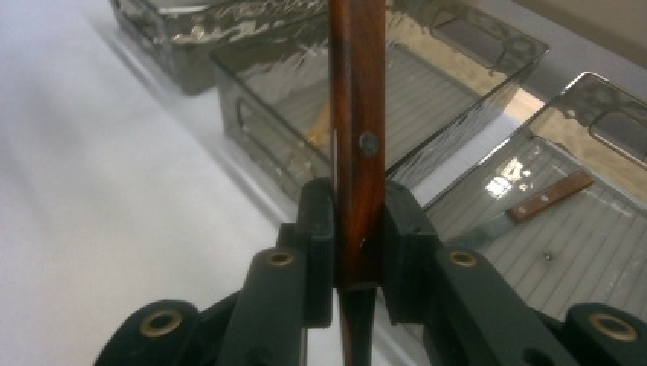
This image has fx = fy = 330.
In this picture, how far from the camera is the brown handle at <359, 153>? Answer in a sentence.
Relative to the camera, the brown handle at <359, 153> sits at a depth of 83 millimetres.
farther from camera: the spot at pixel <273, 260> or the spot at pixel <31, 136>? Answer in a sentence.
Measured from the camera, the farther of the spot at pixel <273, 260> and the spot at pixel <31, 136> is the spot at pixel <31, 136>.
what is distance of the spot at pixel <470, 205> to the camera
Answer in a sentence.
The depth of the spot at pixel <470, 205> is 277 millimetres.
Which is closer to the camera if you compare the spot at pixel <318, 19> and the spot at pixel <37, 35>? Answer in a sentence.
Looking at the spot at pixel <318, 19> and the spot at pixel <37, 35>, the camera sits closer to the spot at pixel <318, 19>.
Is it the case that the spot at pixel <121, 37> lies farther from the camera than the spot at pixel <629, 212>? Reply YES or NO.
YES
